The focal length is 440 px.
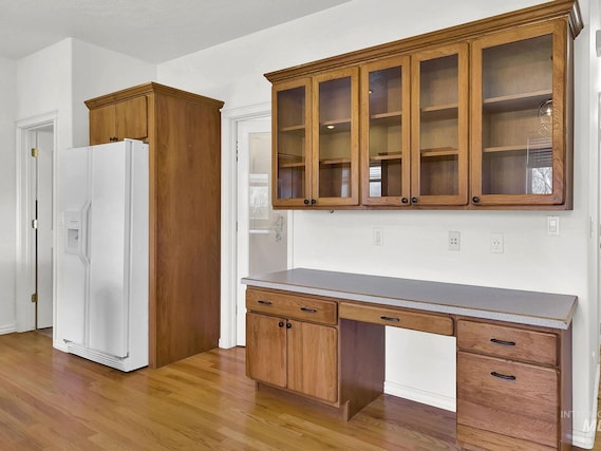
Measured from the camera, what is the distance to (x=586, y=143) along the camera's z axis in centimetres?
230

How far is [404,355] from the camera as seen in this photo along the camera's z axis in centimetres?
294

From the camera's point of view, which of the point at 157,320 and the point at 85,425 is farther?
the point at 157,320

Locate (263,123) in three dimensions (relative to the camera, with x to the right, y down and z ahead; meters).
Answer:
(-0.32, -0.90, 3.90)

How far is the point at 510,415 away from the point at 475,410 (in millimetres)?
156

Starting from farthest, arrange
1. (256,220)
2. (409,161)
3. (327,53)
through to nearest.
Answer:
1. (256,220)
2. (327,53)
3. (409,161)

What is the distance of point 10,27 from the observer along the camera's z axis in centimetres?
375

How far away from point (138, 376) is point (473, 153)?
281 cm

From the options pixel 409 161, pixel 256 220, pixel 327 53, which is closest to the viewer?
pixel 409 161

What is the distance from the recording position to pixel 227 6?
11.1 ft

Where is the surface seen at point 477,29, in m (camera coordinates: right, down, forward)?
(0.93, -1.02, 2.31)

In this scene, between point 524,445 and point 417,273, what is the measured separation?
3.79 ft

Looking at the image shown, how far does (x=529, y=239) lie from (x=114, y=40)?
12.3 ft

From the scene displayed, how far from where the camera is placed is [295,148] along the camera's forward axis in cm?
310

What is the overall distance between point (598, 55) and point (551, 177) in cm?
131

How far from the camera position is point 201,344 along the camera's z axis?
3904 millimetres

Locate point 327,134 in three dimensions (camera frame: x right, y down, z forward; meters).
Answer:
(0.18, -0.60, 2.93)

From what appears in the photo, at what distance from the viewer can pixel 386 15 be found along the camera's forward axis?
3.06m

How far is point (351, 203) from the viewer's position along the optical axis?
2814 millimetres

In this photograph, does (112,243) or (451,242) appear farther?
(112,243)

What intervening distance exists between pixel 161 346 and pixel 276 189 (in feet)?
5.20

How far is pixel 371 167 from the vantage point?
2.75 m

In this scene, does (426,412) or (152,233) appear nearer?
(426,412)
